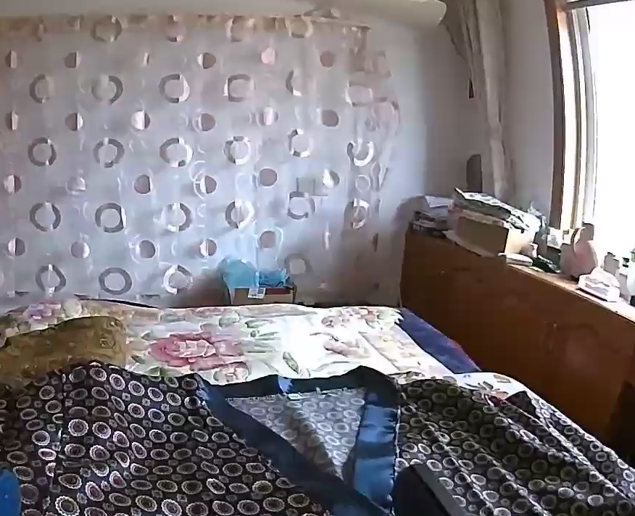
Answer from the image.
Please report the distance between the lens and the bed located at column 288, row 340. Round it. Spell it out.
One hundred twenty-three centimetres

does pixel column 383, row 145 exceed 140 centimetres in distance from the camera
Yes

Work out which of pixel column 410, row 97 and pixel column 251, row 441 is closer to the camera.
Pixel column 251, row 441

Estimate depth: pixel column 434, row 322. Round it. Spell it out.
Two hundred twenty-two centimetres

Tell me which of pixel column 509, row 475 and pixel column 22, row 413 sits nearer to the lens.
Pixel column 22, row 413

